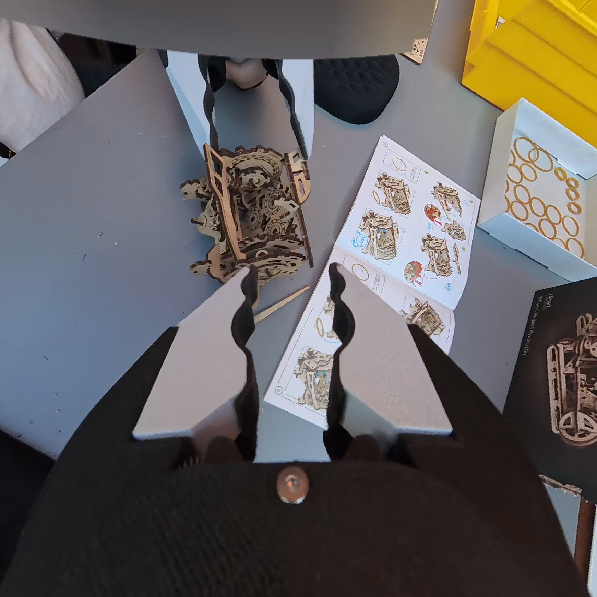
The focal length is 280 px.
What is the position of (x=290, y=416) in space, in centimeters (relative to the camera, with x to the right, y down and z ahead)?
(-0.6, 9.2, 21.8)

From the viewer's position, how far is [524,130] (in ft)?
1.225

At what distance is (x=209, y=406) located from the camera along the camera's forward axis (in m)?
0.069

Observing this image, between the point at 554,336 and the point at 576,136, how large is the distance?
0.939ft

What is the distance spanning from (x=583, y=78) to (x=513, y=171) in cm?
11.2

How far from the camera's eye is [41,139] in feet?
0.679

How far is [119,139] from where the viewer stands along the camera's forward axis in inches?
8.82

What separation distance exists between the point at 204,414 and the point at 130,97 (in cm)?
28.9

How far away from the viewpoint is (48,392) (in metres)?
0.178

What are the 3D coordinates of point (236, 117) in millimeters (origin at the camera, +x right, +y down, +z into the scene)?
(-59, -174, 260)

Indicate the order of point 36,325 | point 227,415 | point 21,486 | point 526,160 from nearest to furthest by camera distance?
point 227,415
point 21,486
point 36,325
point 526,160

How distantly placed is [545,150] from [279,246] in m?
0.451

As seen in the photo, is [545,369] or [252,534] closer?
[252,534]

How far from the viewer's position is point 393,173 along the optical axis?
295 millimetres

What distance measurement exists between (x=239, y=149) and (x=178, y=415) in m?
0.173

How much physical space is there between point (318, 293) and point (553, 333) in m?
0.240

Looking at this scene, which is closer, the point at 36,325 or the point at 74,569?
the point at 74,569

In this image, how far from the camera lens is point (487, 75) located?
0.345 metres

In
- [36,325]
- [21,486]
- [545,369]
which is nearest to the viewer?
[21,486]

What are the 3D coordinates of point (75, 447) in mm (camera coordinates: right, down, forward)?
(-48, 32, 60)

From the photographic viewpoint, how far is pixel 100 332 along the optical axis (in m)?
0.193

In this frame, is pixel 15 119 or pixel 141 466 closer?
pixel 141 466

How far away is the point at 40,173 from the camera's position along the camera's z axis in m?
0.202
